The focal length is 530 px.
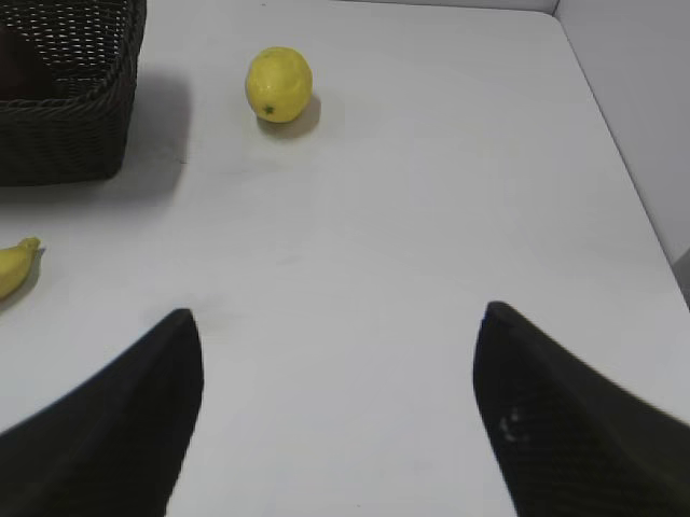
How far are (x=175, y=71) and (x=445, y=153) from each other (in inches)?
11.15

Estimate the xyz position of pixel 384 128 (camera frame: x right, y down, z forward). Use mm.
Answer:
(35, -104, 501)

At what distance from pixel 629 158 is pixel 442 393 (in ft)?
0.98

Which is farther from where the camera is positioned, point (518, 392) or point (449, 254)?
point (449, 254)

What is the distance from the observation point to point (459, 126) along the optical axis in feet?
1.67

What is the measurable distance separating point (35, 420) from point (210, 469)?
26.3 centimetres

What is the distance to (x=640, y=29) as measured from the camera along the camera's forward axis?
47.6 cm

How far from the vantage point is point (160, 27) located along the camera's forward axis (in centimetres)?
58.1

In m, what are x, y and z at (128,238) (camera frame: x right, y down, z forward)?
(-0.168, 0.000, 0.409)

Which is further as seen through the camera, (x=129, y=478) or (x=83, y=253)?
(x=83, y=253)

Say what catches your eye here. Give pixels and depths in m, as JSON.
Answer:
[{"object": "basket", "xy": [65, 120], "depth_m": 0.358}]

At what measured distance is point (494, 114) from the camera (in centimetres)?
52.1

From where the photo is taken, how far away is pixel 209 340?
36.1cm

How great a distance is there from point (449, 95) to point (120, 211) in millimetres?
329

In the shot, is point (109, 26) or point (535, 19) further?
point (535, 19)

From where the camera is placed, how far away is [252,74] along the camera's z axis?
462 millimetres

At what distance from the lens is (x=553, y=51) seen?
591mm

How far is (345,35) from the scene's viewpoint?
23.27 inches
